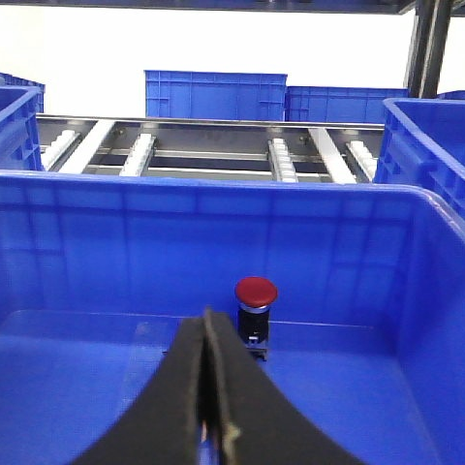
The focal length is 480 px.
| width of the red button @ column 255, row 291 (cm) | 3.8 |
| the red button @ column 255, row 291–the supply crate @ column 177, row 94 distance (cm) | 108.9 |
